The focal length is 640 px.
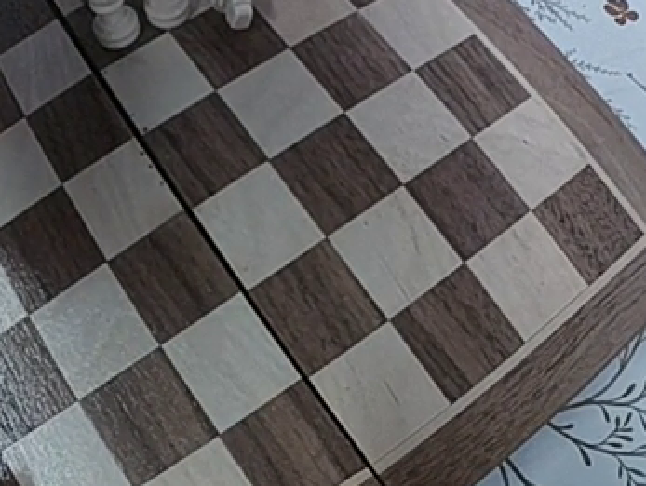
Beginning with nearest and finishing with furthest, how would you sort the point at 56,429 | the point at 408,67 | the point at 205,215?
the point at 56,429 → the point at 205,215 → the point at 408,67

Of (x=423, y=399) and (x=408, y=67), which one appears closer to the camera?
(x=423, y=399)

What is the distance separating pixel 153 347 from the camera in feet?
0.58

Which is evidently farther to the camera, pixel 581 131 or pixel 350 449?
pixel 581 131

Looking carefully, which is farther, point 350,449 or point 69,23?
point 69,23

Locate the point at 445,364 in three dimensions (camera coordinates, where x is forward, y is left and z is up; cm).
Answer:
(18.0, -3.6, -3.5)

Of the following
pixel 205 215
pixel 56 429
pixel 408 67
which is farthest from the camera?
pixel 408 67

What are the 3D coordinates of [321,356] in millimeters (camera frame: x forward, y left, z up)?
(178, 0, -32)

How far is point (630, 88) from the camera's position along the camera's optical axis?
243 mm

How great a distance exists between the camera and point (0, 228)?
18.3 cm

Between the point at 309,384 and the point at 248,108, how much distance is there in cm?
8.9

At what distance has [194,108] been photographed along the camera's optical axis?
199 millimetres

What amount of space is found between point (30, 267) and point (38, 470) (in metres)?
0.06

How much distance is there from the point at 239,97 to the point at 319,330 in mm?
79

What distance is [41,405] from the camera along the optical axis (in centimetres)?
16.9

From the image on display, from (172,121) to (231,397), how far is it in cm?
8.8

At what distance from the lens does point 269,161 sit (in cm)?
19.5

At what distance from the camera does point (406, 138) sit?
0.20m

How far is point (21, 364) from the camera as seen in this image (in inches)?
6.76

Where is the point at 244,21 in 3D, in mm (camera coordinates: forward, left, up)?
(200, 25, 73)

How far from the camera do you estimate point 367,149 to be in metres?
0.20

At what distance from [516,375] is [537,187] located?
0.06 meters

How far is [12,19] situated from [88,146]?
67mm
